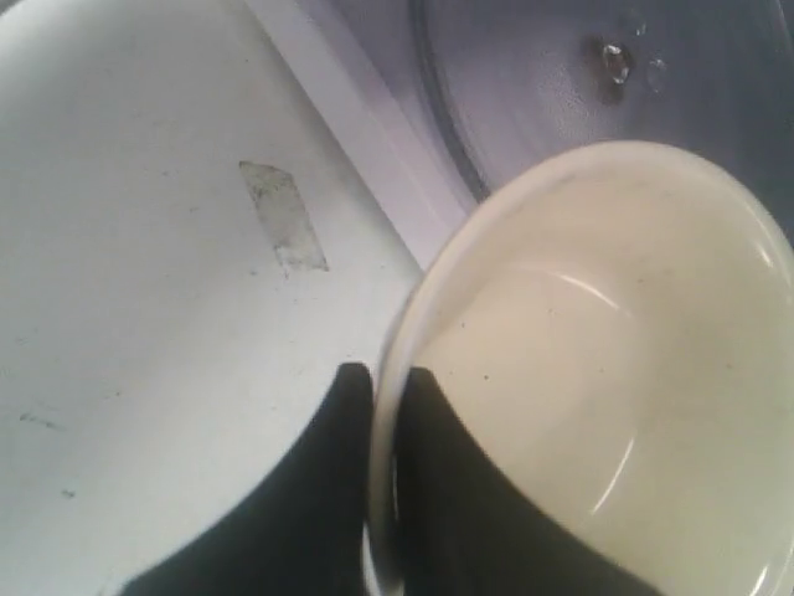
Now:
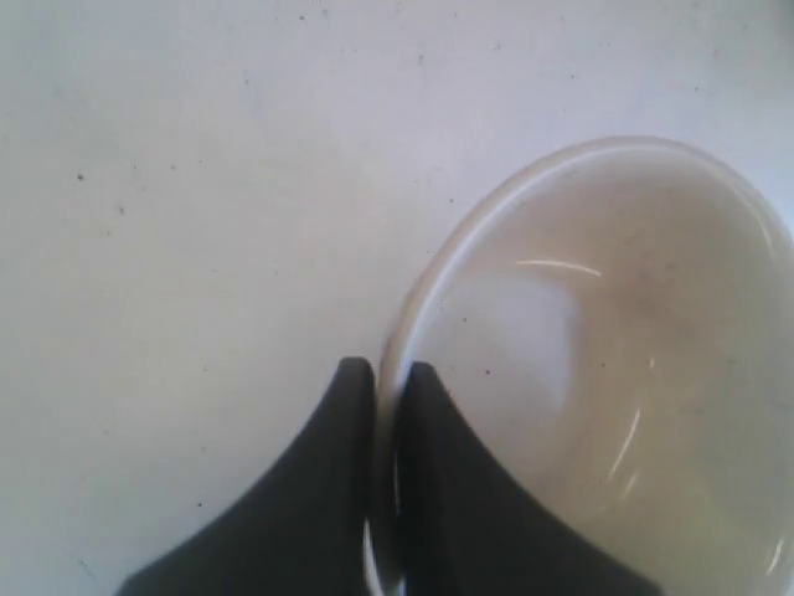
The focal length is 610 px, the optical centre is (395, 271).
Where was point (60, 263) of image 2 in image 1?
out of view
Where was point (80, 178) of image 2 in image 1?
out of view
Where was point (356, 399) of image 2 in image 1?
on the gripper
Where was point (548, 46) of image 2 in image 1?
out of view
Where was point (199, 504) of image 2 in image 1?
out of view
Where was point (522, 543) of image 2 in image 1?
on the gripper
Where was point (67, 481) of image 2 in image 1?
out of view
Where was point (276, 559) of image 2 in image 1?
on the gripper
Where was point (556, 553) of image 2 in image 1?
on the gripper
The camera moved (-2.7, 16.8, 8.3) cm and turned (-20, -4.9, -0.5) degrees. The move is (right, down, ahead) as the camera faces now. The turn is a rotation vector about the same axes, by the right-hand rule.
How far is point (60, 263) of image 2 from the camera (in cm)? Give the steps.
In image 1: out of view, so can't triangulate
Estimated depth ≈ 15.0 cm
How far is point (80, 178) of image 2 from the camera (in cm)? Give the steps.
In image 1: out of view, so can't triangulate
Estimated depth ≈ 15.2 cm
